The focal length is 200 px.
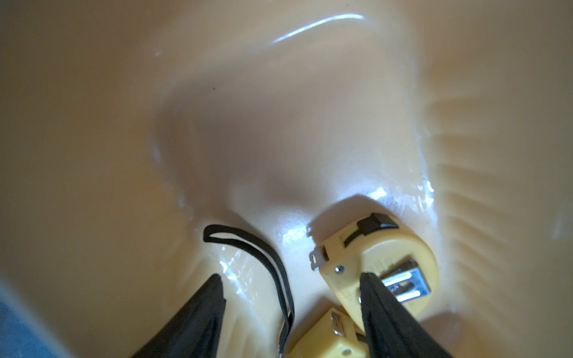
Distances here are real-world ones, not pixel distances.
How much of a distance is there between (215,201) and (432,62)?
130 millimetres

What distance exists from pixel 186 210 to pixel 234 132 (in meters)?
0.051

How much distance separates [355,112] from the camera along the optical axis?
103 millimetres

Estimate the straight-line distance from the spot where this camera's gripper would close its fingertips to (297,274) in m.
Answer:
0.036

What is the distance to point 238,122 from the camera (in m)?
0.104

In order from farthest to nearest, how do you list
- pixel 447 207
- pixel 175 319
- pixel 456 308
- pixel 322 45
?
1. pixel 456 308
2. pixel 447 207
3. pixel 322 45
4. pixel 175 319

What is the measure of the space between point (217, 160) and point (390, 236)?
95mm

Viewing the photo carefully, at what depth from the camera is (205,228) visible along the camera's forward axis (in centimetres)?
11.7

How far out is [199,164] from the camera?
109 millimetres

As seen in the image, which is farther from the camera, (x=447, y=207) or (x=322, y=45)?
(x=447, y=207)

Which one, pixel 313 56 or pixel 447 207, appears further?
pixel 447 207

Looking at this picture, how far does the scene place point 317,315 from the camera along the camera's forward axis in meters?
0.139

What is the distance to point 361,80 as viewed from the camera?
99 mm

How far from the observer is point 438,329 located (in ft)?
0.466

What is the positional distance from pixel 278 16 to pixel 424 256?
128mm

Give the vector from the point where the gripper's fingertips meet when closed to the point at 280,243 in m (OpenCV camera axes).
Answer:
(-0.005, -0.010, 0.028)

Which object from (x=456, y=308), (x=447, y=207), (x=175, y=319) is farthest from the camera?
(x=456, y=308)

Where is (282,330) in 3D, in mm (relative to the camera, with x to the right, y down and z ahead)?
(-5, 101, 138)

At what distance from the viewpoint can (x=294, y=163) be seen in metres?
0.110

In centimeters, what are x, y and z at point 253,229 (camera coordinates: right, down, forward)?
(-2.2, 3.2, 12.1)

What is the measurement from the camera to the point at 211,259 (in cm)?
12.3

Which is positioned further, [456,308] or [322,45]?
[456,308]

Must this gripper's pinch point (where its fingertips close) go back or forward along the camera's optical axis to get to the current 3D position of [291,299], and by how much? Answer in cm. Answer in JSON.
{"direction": "forward", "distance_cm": 3.7}

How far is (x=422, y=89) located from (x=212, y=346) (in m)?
0.147

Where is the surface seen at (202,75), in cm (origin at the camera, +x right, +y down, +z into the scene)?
(-4.2, -4.5, 9.8)

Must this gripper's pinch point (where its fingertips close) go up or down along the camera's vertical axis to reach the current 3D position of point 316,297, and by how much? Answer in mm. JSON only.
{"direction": "down", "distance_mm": 28}

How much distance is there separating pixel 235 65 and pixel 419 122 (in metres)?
0.097
